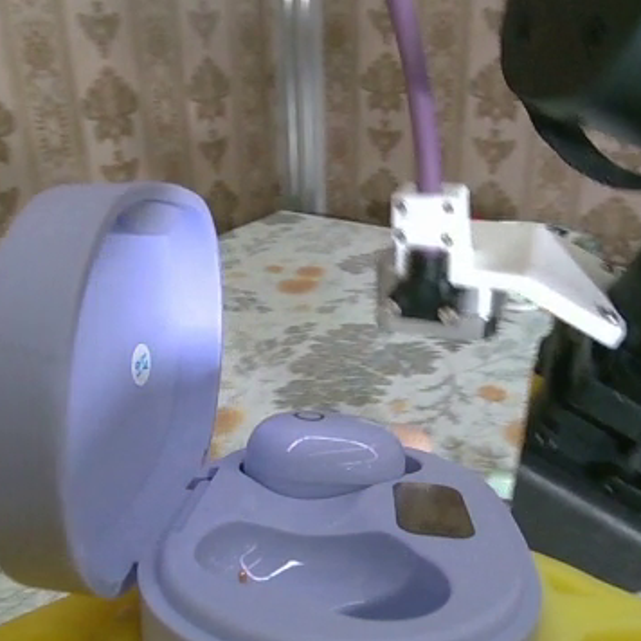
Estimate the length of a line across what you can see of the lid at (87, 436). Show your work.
Actual size ≈ 3.5 cm
Edge pixels: (75, 590), (109, 185)
Size in pixels = √((109 − 75)² + (590 − 185)²) = 406 px
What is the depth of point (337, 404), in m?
0.476
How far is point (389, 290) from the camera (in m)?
0.220
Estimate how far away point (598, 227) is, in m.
0.765
